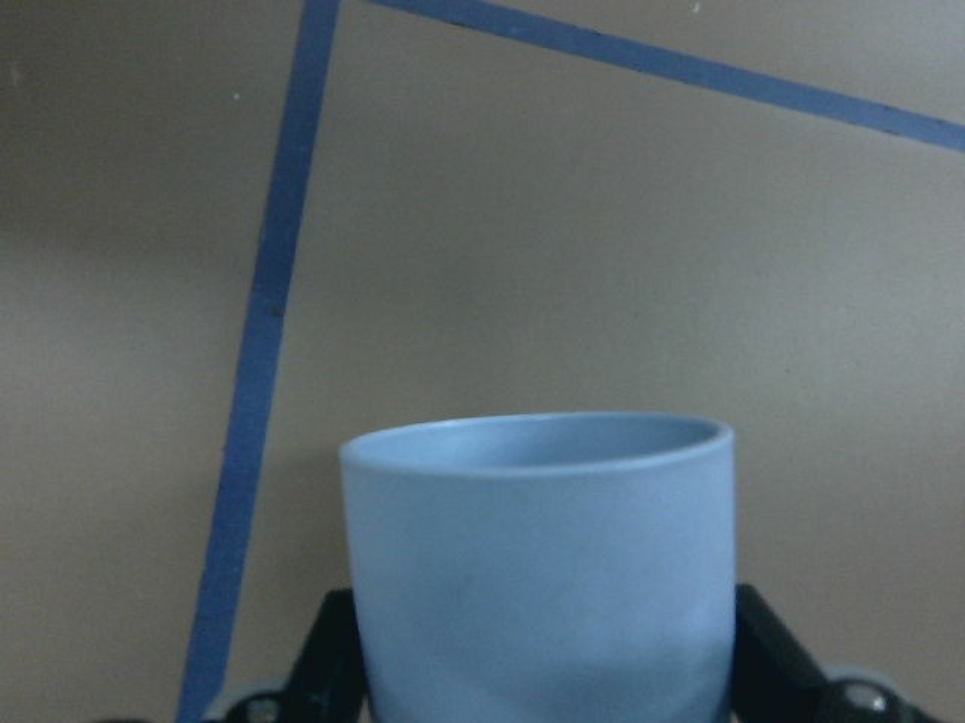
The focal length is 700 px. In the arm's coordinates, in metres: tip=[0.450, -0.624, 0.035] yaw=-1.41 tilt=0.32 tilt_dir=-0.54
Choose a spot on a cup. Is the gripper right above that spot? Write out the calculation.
Cup: pixel (543, 558)
Going straight down, the gripper lands at: (538, 618)
Error right in the image ≈ -0.011 m
Error up in the image ≈ 0.020 m
Image right, in the arm's axes = (cos(yaw), sin(yaw)) = (cos(-1.41), sin(-1.41)) = (0.160, -0.987)
Image up, in the arm's axes = (-sin(yaw), cos(yaw)) = (0.987, 0.160)
Move = error right * image right + error up * image up = -0.011 * (0.160, -0.987) + 0.020 * (0.987, 0.160) = (0.018, 0.014) m
Goal = tip + move = (0.450, -0.624) + (0.018, 0.014) = (0.468, -0.610) m
Distance to move = sqrt(0.018^2 + 0.014^2) = 0.023 m
Lined up (within 0.02 m)? 0.023 >= 0.02, so no
